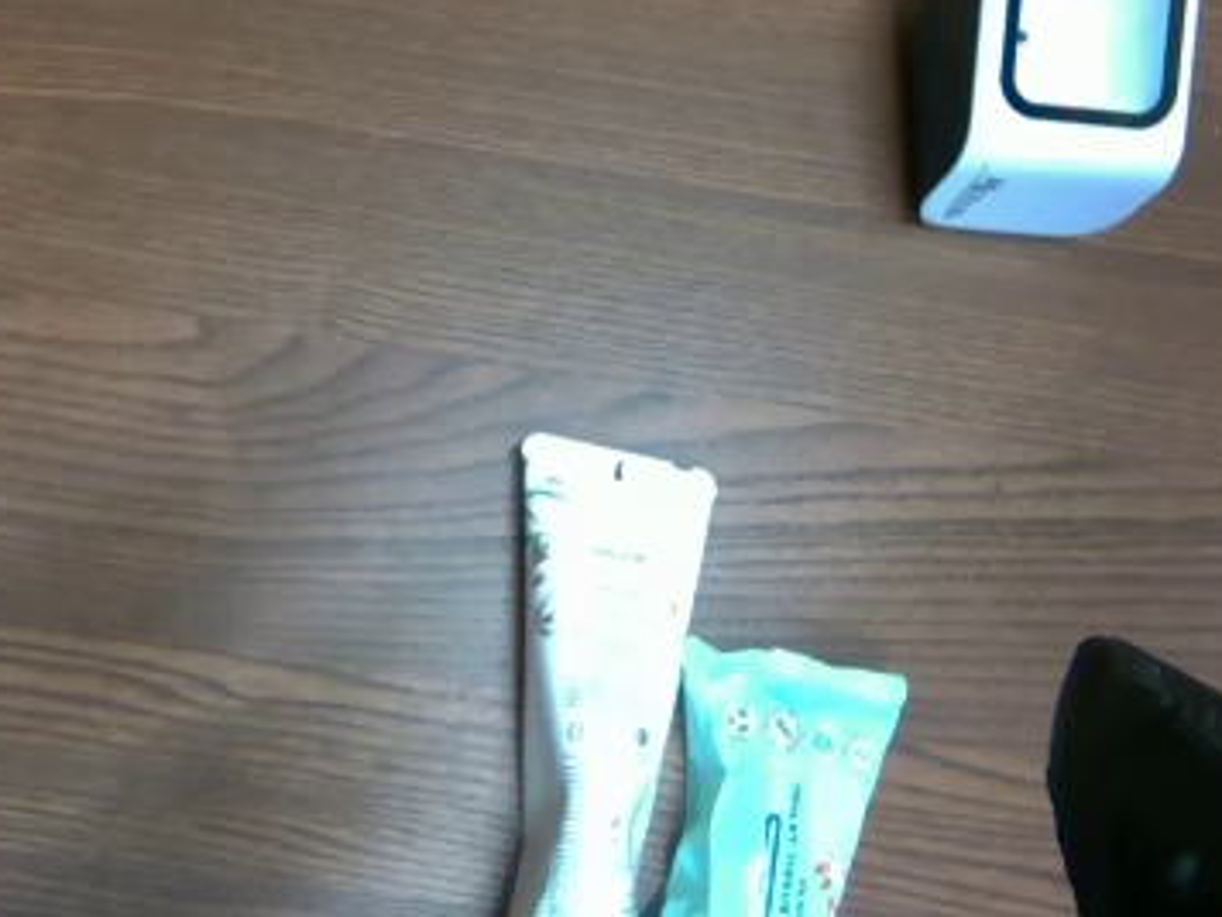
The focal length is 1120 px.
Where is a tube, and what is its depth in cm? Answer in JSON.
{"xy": [794, 716], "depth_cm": 38.8}
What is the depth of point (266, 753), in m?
0.392
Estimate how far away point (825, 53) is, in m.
0.501
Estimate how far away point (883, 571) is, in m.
0.434
